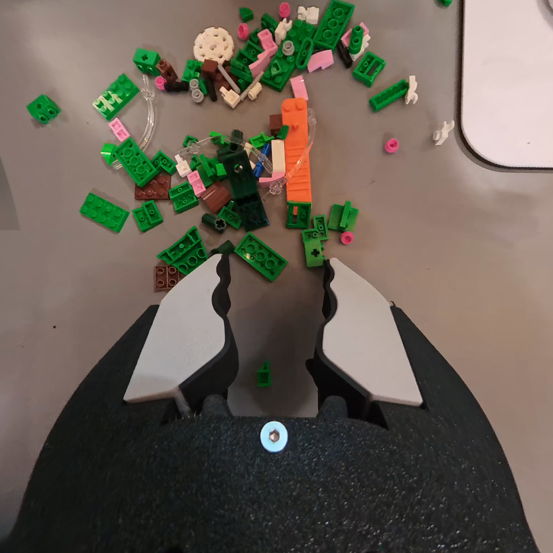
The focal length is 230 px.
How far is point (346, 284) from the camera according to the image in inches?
4.02

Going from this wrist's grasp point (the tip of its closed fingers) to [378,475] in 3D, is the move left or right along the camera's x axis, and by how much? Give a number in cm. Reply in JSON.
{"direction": "right", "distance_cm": 1.9}

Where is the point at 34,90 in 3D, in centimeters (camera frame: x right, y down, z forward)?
(-18.4, -14.1, 17.6)

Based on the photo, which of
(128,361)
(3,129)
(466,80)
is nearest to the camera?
(128,361)

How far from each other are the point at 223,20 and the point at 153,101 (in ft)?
0.250

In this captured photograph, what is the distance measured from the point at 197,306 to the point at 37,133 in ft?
0.682

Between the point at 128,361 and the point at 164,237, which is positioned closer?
the point at 128,361

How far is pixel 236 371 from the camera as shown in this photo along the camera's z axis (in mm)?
77

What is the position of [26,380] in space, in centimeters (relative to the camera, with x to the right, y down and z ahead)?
(-17.3, 7.1, 16.0)

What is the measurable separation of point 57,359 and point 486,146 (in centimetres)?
30.7

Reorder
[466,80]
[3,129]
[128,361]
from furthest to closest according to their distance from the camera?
[3,129] → [466,80] → [128,361]

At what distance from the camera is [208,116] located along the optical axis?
0.530 feet

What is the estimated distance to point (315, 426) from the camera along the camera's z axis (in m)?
0.051

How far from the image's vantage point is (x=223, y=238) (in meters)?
0.154

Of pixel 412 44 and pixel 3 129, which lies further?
pixel 3 129

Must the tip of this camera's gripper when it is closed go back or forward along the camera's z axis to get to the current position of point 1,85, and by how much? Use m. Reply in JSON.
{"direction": "forward", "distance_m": 0.036}

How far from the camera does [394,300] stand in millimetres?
141

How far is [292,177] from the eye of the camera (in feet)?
0.481

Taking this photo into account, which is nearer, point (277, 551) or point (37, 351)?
point (277, 551)

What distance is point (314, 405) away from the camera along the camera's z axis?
0.141m

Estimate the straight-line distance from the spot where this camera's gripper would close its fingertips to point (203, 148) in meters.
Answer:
0.095

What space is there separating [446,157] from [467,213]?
37mm

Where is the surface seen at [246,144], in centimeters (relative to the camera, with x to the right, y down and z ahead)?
(-1.9, -8.6, 15.0)

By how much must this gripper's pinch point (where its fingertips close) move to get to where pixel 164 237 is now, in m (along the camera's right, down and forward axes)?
(-0.077, -0.017, 0.015)

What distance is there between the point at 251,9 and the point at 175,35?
0.058m

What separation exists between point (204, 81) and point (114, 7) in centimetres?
10.2

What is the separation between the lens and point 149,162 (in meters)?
0.152
